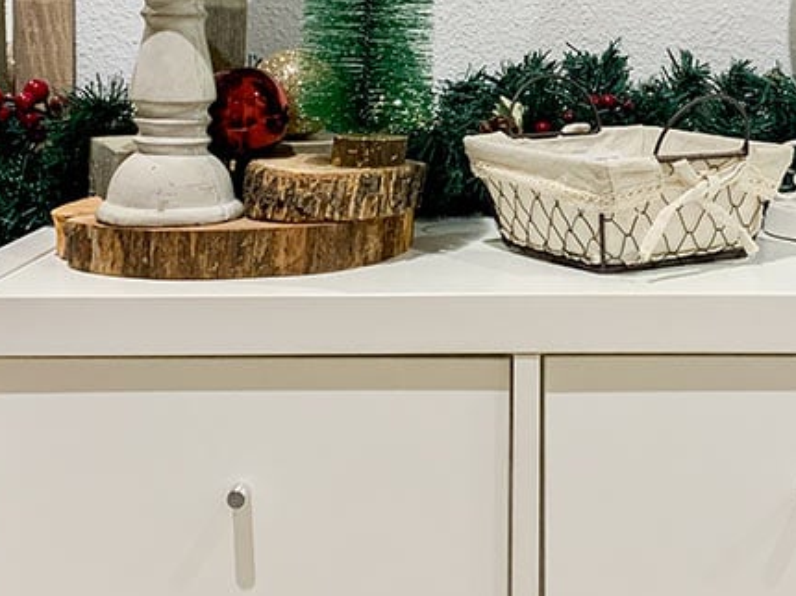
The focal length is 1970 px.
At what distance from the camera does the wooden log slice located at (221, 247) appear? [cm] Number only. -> 120.5
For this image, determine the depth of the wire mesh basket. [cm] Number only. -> 121.4
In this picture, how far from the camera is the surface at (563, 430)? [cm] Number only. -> 116.9
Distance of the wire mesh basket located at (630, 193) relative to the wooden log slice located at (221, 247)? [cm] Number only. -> 25.2
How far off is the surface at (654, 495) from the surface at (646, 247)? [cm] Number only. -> 15.2
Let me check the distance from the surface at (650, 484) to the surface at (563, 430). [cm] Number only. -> 6.1
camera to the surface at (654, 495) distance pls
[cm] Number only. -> 117.0
